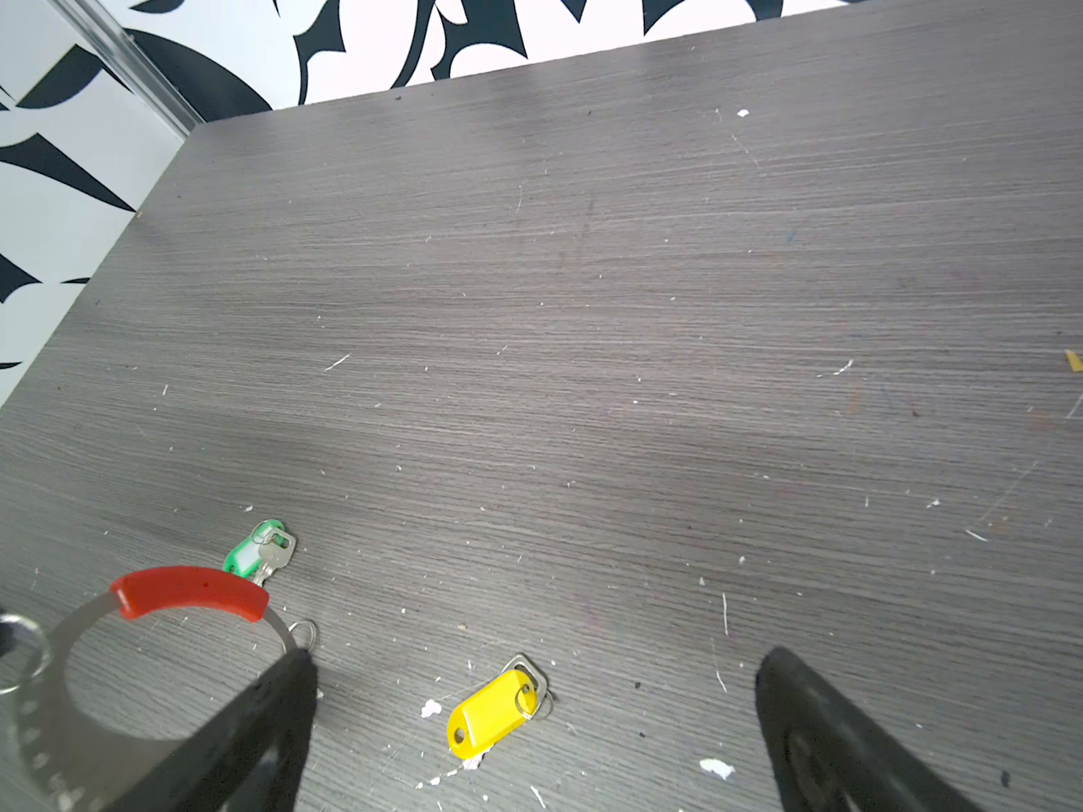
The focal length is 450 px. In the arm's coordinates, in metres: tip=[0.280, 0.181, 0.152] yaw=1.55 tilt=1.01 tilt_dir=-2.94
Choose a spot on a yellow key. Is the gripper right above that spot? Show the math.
Yellow key: pixel (503, 706)
Where the gripper would land: (637, 673)
Error right in the picture ≈ -0.065 m
Error up in the picture ≈ -0.012 m
Picture right, in the arm's axes = (cos(yaw), sin(yaw)) = (cos(1.55), sin(1.55)) = (0.021, 1.000)
Picture up, in the arm's axes = (-sin(yaw), cos(yaw)) = (-1.000, 0.021)
Move = error right · picture right + error up · picture up = -0.065 · (0.021, 1.000) + (-0.012) · (-1.000, 0.021) = (0.011, -0.065) m
Goal = tip + move = (0.280, 0.181) + (0.011, -0.065) = (0.291, 0.116) m
Length of the move = √(0.011² + (-0.065)²) = 0.066 m
Lined up (within 0.02 m)? 0.066 ≥ 0.02, so no
